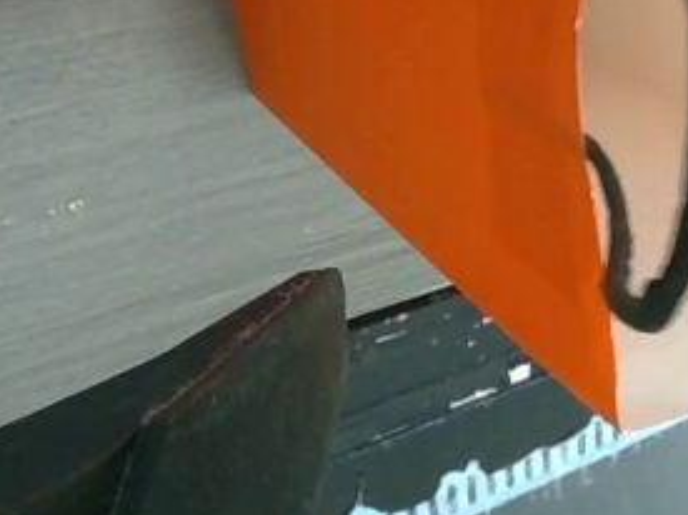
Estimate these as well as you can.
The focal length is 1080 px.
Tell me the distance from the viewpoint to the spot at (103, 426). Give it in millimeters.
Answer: 97 mm
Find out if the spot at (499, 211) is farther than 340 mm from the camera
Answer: no
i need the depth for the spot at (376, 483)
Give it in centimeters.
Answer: 53.7 cm
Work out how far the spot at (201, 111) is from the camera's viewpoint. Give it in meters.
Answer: 0.441 m
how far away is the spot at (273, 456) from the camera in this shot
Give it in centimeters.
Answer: 12.3 cm
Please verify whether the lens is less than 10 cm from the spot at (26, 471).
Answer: yes
